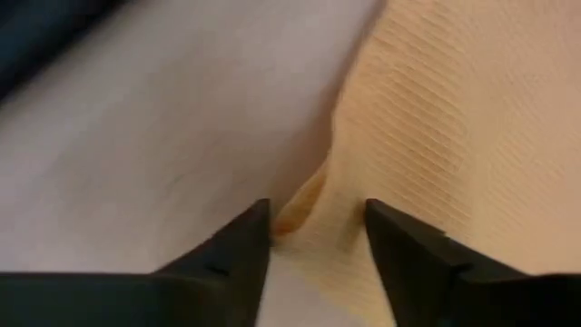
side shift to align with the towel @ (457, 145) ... right: 60 millimetres
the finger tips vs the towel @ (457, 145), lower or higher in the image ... lower
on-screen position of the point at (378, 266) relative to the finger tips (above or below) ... below
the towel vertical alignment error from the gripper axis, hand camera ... up: 21 millimetres
